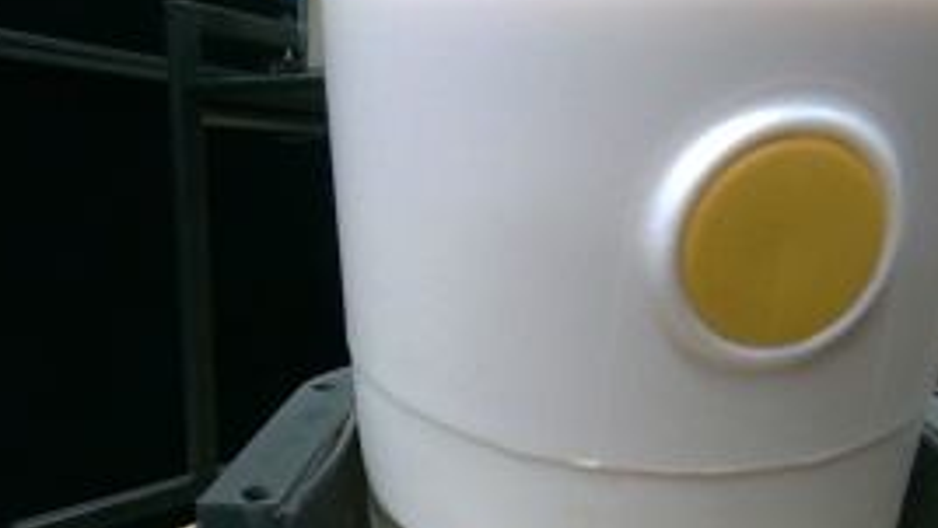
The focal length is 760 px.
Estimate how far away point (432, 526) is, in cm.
7.0
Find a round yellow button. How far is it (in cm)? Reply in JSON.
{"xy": [785, 218], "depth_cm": 5.3}
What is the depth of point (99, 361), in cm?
112.8
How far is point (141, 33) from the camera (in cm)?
112.3
